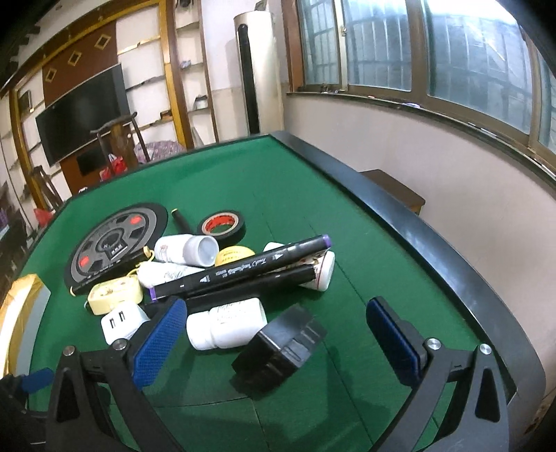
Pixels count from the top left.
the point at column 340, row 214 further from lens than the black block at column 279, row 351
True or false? True.
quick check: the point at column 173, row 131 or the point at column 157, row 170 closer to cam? The point at column 157, row 170.
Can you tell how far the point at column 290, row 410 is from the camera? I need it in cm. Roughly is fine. 11cm.
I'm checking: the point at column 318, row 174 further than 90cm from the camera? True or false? False.
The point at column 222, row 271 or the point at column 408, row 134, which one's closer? The point at column 222, row 271.
